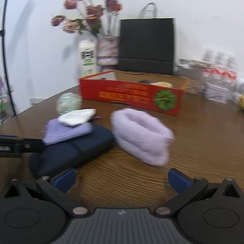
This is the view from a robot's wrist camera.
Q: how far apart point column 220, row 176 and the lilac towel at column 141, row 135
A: roughly 138 millimetres
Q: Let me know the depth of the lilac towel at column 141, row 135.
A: roughly 175 millimetres
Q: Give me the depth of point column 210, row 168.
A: roughly 178 millimetres
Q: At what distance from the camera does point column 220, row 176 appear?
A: roughly 162 millimetres
